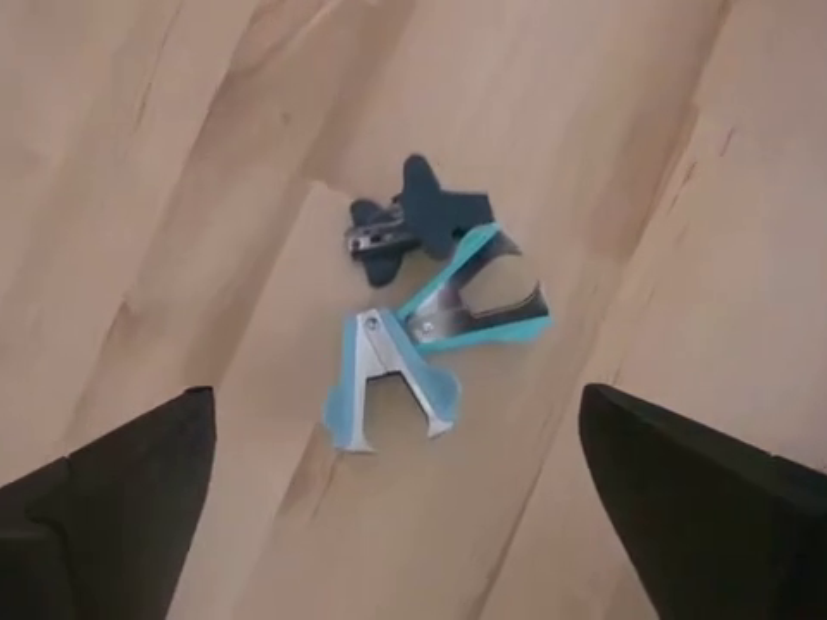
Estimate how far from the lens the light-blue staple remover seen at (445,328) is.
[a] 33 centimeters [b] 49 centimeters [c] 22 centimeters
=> c
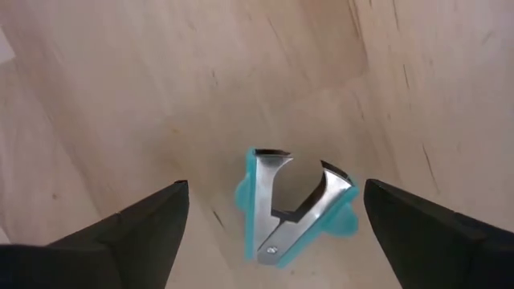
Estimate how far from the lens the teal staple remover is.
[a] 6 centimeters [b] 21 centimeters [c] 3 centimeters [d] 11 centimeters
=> d
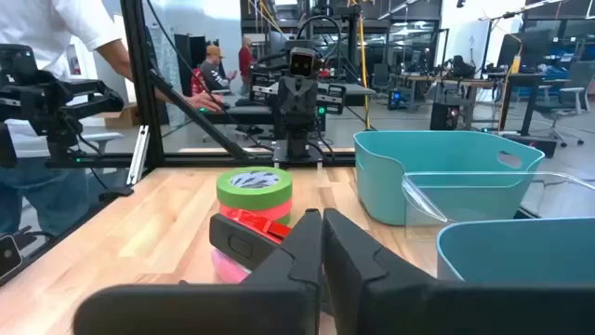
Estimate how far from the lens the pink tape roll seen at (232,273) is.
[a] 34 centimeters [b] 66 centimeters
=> a
